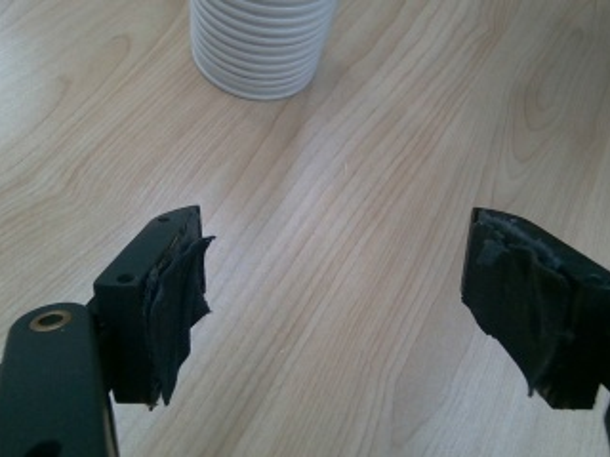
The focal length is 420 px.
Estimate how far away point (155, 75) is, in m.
0.220
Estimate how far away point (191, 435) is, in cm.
15.2
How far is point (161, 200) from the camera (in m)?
0.190
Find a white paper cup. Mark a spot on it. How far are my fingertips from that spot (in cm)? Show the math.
Where the fingertips would meet: at (330, 235), depth ≈ 11.2 cm
White paper cup: at (258, 39), depth ≈ 19.0 cm
Forward = object depth - fingertip depth = 19.0 - 11.2 = 7.8 cm
Right of the fingertips ≈ -2.6 cm
Down from the fingertips ≈ -8.9 cm
Total distance = √(forward² + right² + down²) = √(7.8² + (-2.6)² + (-8.9)²) = 12.1 cm
